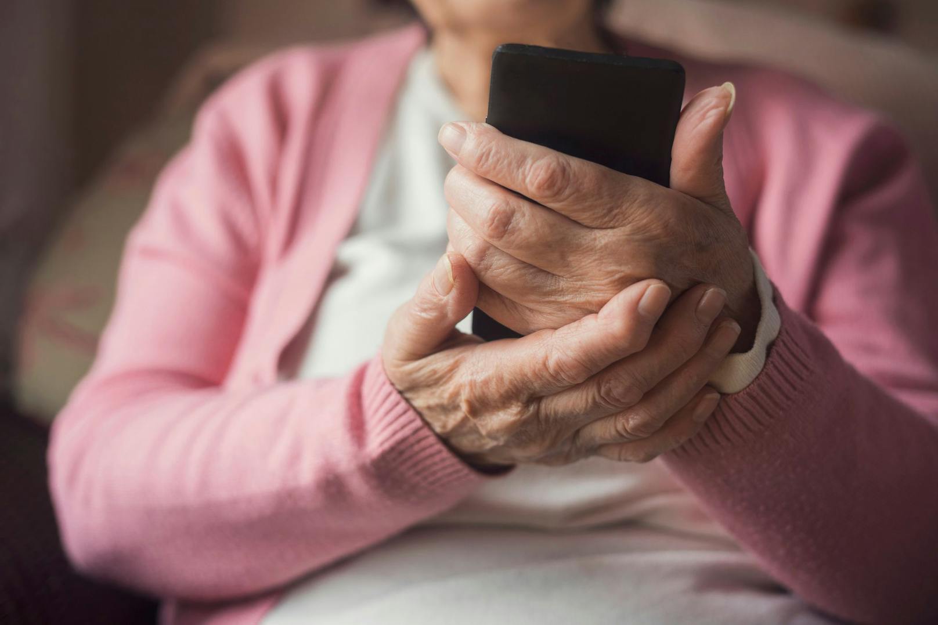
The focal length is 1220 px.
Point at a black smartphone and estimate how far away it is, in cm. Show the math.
Position in the image: (587, 114)
Edge pixels: (475, 311), (669, 60)
Apparent size = √((669 − 475)² + (311 − 60)²) = 317 px
True size ≈ 11.5 cm
Depth = focal length × true size ÷ apparent size = 1220 × 11.5 ÷ 317 = 44.3 cm
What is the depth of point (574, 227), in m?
0.444
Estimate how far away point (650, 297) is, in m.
0.436
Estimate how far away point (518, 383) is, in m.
0.473
